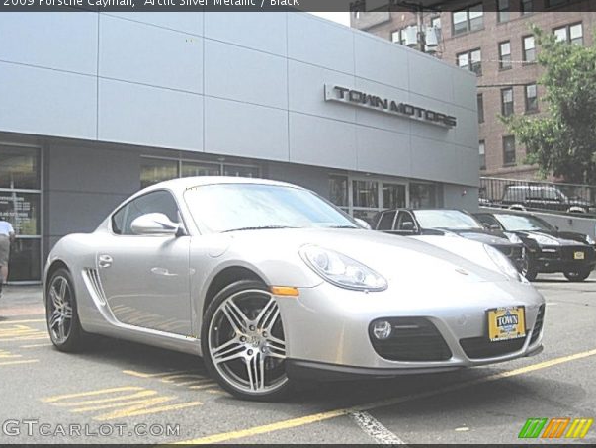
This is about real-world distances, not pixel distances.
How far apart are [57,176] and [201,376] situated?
35.1 feet

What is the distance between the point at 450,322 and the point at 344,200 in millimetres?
16927

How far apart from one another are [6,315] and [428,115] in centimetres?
1638

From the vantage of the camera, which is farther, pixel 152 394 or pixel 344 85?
pixel 344 85

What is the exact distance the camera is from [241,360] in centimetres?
401

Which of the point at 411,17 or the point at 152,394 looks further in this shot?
the point at 411,17

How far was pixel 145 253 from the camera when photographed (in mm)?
4842

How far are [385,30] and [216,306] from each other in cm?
4758

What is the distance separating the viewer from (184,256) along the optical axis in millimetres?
4452

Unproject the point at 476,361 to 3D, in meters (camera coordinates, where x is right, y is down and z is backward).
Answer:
(1.00, 0.77, -3.65)

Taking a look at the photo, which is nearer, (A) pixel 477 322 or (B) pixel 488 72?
(A) pixel 477 322

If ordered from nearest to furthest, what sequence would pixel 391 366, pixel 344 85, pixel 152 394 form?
pixel 391 366, pixel 152 394, pixel 344 85

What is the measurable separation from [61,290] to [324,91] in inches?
544

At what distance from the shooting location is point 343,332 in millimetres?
3504

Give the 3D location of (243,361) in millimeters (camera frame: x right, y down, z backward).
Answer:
(-332, 839, -3987)

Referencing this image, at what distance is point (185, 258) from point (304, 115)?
13.9 meters

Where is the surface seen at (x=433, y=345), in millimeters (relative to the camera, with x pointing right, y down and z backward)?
(742, 666, -3567)

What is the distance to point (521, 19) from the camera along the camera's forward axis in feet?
134

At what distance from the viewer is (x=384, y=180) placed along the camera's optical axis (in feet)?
71.6

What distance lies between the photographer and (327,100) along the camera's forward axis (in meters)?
18.7

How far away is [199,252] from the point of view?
14.2 ft

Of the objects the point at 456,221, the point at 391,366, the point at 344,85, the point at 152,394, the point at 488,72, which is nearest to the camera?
the point at 391,366

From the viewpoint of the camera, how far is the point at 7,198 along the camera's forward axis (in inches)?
541
